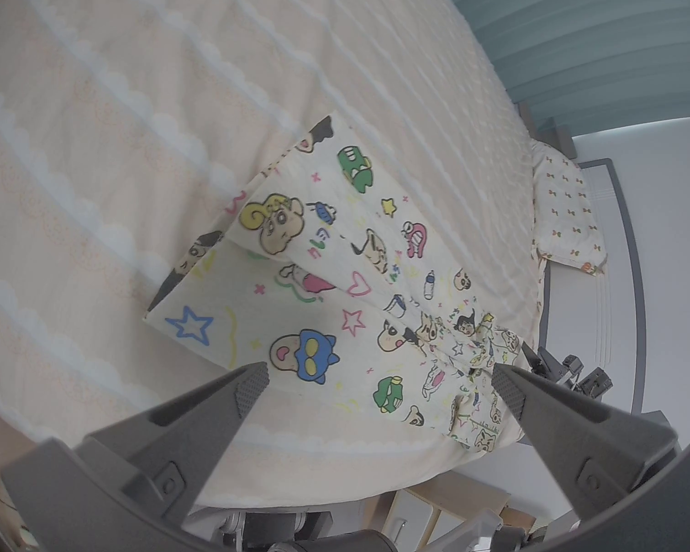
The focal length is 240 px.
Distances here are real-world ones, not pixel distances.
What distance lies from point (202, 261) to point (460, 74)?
26.20 inches

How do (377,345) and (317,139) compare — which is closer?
(317,139)

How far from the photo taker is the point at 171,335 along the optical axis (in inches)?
4.92

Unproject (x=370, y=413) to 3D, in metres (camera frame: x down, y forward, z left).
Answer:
(0.141, 0.225, -0.022)

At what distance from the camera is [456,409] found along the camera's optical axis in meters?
0.328

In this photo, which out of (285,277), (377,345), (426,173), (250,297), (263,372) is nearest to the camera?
(263,372)

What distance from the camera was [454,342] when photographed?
0.297 metres

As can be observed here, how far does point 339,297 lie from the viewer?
0.202 metres

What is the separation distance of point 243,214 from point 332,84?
18.5cm

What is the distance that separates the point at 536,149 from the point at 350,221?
124.0 cm

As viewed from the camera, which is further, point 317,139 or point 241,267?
point 317,139

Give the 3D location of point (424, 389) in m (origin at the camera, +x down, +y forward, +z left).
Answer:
(0.151, 0.285, -0.100)

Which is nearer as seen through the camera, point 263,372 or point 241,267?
point 263,372

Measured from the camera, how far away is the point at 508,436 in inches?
22.33

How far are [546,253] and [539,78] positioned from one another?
1078 mm

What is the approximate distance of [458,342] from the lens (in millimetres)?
305

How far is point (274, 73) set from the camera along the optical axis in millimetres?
170

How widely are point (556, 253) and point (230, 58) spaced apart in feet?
3.624

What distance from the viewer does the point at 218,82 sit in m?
0.144

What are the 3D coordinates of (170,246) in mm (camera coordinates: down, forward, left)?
(-16, 137, 114)

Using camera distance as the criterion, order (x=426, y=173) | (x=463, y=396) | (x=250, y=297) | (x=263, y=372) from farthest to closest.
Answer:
(x=463, y=396) → (x=426, y=173) → (x=250, y=297) → (x=263, y=372)

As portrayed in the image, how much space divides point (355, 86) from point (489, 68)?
2.978 ft

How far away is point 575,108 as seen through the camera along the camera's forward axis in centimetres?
81.1
